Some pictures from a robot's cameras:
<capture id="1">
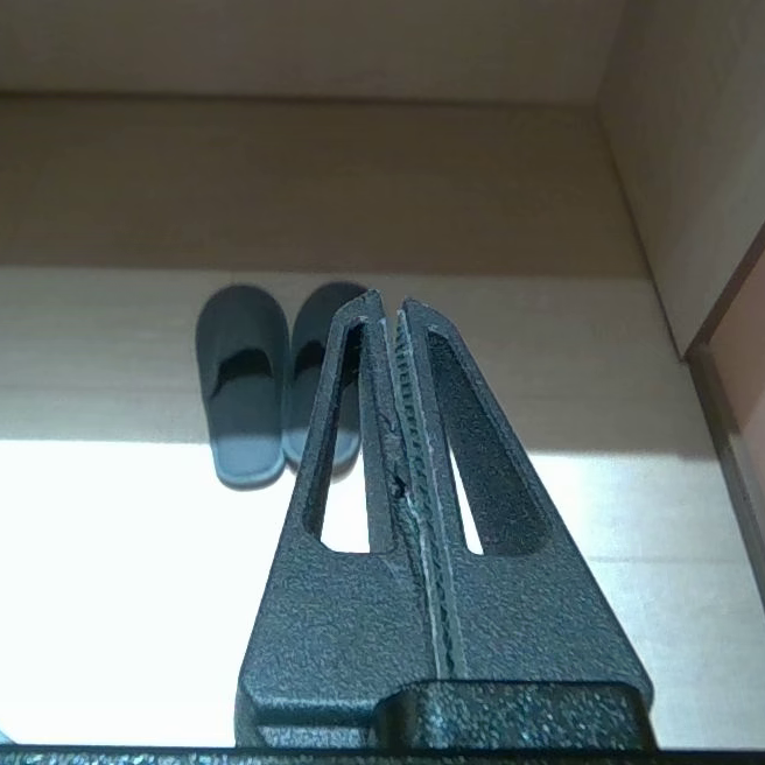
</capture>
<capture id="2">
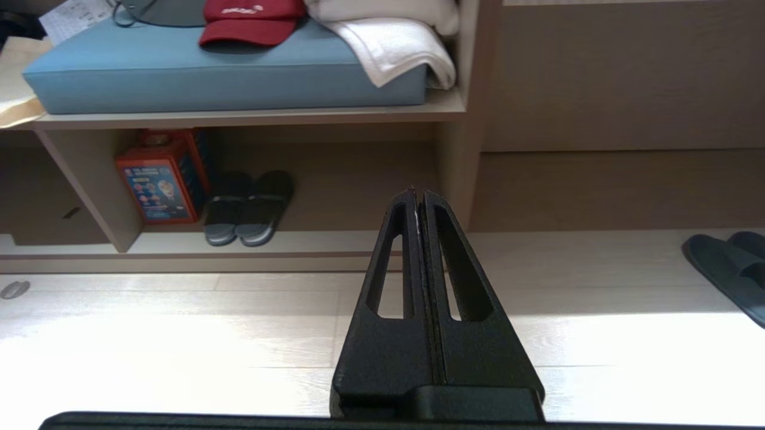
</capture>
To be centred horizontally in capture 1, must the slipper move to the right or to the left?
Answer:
right
